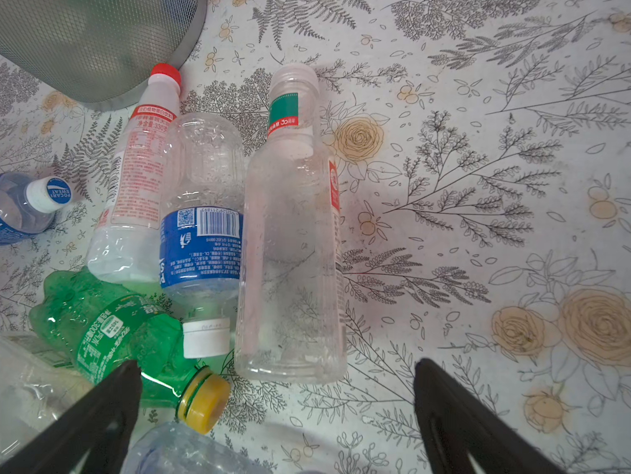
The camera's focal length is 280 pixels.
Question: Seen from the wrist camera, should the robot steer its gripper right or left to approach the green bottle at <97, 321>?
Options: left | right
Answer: left

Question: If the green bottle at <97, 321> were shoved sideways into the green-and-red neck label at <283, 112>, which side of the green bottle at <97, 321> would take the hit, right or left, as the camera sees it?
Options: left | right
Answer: right

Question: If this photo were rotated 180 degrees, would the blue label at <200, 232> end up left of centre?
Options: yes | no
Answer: no

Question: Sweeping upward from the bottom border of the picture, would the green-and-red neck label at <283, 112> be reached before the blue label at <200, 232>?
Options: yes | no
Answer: no

